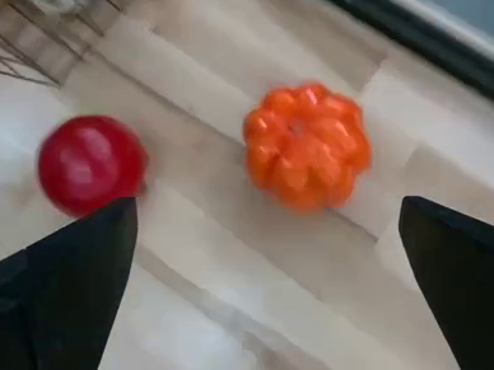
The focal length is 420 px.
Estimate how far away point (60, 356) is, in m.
0.070
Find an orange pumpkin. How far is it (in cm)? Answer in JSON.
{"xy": [306, 137], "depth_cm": 24.2}
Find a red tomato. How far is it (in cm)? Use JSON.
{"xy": [93, 159], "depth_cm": 25.1}
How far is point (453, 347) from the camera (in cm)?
8.7
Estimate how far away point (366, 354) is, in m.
0.268
